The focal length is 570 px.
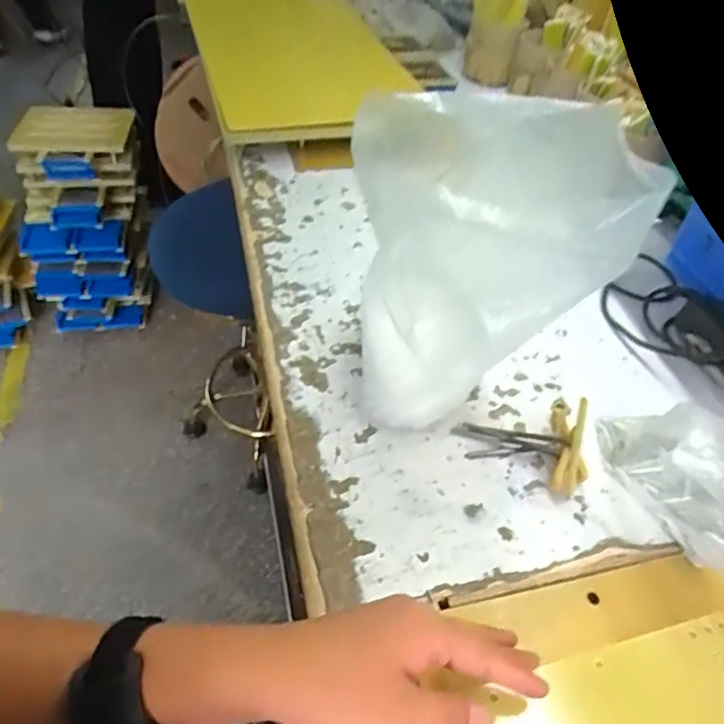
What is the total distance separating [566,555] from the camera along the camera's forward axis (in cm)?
41.5

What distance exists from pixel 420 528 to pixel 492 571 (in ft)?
0.19

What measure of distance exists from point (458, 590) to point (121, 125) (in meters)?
1.39

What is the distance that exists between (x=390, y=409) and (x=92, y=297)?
4.069 feet

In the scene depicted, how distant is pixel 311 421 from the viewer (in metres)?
0.48

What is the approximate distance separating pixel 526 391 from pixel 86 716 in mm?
400

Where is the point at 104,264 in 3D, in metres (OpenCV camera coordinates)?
(-0.631, -0.240, 1.405)

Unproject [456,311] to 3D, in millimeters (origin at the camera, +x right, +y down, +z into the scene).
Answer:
(66, -35, 403)

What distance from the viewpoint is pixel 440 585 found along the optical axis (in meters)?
0.39

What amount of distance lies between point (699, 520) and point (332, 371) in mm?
313

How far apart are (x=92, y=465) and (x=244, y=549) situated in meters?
0.41

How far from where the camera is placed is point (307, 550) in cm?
40.2

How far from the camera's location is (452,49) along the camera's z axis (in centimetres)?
112.2

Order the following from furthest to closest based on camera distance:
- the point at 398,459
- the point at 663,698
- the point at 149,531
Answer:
the point at 149,531 → the point at 398,459 → the point at 663,698

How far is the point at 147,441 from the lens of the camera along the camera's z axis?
1.38 metres

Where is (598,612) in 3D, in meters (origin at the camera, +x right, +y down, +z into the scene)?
(0.160, 0.170, 0.390)

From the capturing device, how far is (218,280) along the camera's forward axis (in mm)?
1441

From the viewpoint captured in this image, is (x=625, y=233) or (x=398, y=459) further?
(x=398, y=459)

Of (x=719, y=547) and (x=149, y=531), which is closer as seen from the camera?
(x=719, y=547)

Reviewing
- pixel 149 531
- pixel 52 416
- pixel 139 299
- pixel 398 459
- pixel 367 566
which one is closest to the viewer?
pixel 367 566

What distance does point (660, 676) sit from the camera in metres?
0.33

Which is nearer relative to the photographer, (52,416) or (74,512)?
(74,512)

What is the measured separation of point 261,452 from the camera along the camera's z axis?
4.148 ft
